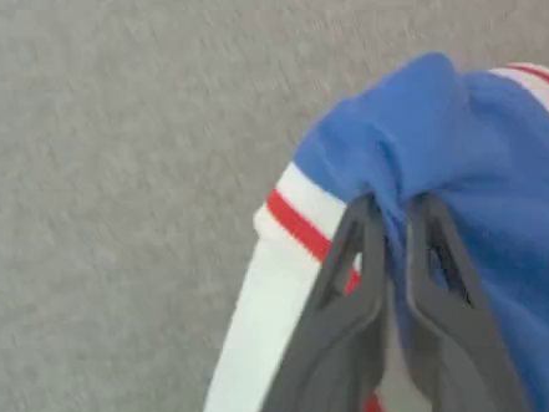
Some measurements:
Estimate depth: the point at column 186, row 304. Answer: 0.175 m
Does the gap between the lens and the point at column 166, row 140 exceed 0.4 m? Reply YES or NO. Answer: NO
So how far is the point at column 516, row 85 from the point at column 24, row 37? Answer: 0.165 m
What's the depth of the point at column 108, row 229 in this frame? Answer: 0.188 m
